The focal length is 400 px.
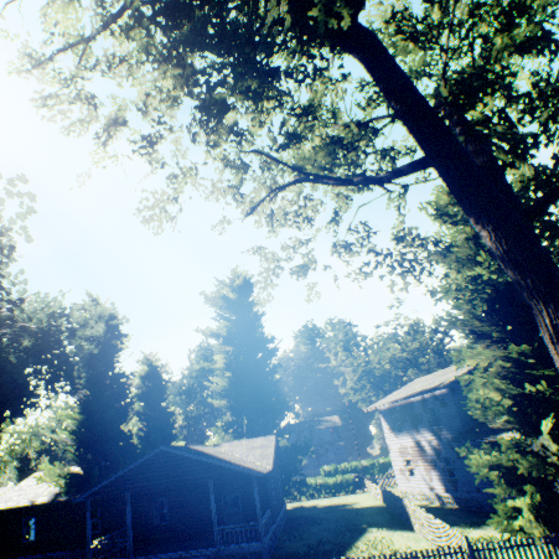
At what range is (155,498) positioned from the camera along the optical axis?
82.9ft

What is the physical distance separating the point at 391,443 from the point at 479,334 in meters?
21.7

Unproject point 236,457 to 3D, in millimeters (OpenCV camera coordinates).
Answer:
(-3030, 12239, 25724)

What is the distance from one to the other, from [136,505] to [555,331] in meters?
28.9

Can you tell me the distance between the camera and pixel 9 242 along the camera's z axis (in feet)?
90.0

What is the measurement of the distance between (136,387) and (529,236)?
43.2 m

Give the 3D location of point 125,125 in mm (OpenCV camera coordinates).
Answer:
(-3863, -3748, 9857)

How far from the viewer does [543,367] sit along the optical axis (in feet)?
50.7

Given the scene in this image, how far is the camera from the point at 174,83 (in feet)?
27.2

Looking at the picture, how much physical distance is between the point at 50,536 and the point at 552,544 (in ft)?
95.4

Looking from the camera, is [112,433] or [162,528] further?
[112,433]

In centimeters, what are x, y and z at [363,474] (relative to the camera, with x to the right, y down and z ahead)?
(1166, 2783, 5543)

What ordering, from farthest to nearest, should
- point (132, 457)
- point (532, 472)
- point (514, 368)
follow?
point (132, 457) → point (514, 368) → point (532, 472)

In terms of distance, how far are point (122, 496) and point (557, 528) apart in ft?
80.1

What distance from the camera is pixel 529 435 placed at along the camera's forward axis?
16467mm

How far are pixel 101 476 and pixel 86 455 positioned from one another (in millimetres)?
3273

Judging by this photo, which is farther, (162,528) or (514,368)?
(162,528)

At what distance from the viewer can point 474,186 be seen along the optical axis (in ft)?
14.9

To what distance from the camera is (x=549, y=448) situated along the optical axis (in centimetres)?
1409

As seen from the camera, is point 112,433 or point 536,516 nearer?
point 536,516

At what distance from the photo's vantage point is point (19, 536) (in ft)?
81.3

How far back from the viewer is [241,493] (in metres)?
25.1

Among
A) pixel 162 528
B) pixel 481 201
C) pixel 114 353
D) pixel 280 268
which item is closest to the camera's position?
pixel 481 201
